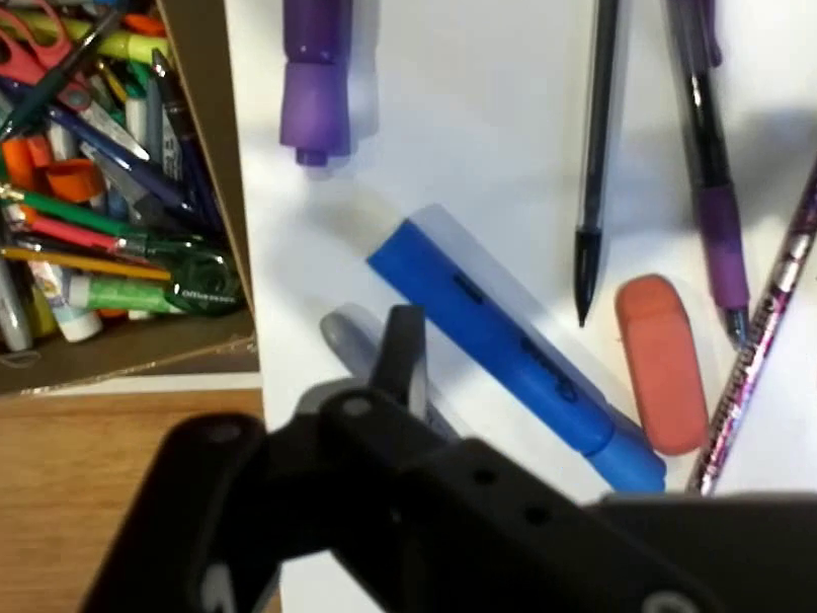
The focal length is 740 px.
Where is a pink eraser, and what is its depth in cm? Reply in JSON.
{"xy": [650, 315], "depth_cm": 24.2}
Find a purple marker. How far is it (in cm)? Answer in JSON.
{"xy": [322, 84], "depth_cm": 19.4}
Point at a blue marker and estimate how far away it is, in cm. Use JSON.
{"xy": [412, 264], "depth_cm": 21.9}
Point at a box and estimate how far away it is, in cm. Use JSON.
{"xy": [191, 346], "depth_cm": 43.9}
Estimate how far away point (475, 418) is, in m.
0.249
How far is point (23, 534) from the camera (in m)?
1.061
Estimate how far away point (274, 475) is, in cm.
10.9
